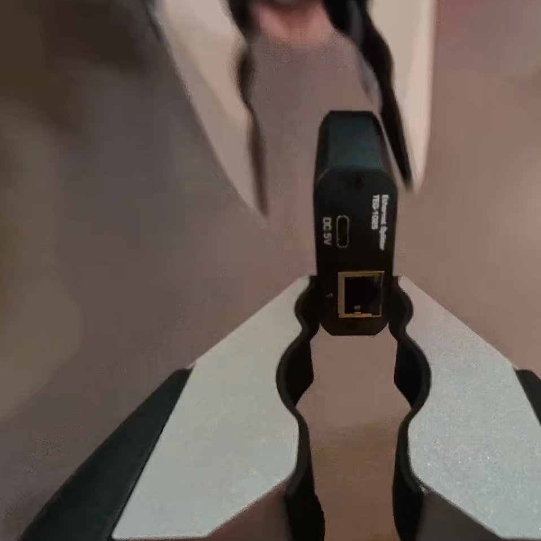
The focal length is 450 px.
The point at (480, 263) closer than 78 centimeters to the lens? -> Yes.
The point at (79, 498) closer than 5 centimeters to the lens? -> No.
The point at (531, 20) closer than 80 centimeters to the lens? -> Yes.
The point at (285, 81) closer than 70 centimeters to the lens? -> Yes.
